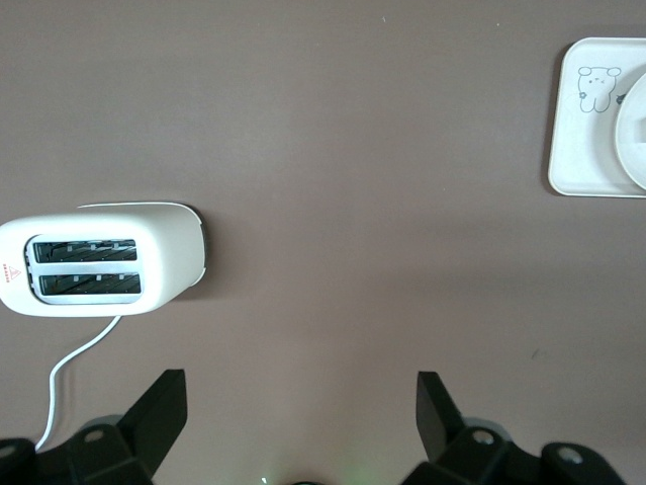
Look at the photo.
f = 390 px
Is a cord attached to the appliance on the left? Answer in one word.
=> Yes
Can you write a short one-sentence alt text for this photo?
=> A white toaster and a white tray with a round white item sit on a grayish-brown surface, with black gripper fingers at the bottom.
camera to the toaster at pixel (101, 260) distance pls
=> About 50.1 centimeters.
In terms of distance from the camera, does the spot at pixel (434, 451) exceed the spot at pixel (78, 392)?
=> No.
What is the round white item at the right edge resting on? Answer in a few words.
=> A white tray
